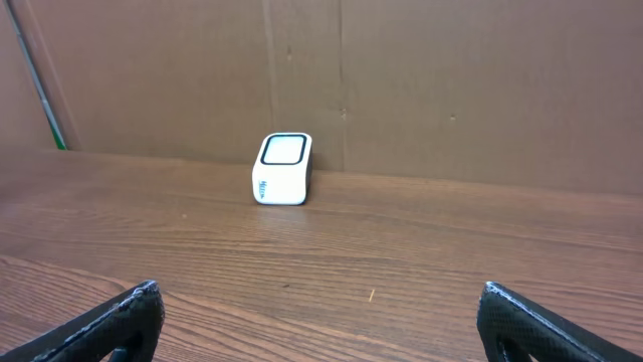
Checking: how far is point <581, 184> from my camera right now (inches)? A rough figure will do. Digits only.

21

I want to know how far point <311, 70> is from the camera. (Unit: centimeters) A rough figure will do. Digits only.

61

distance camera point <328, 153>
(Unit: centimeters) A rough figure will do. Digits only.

66

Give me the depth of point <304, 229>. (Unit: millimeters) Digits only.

474

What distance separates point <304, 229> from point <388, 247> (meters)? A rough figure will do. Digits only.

0.12

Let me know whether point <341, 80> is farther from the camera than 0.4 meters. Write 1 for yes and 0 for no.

1

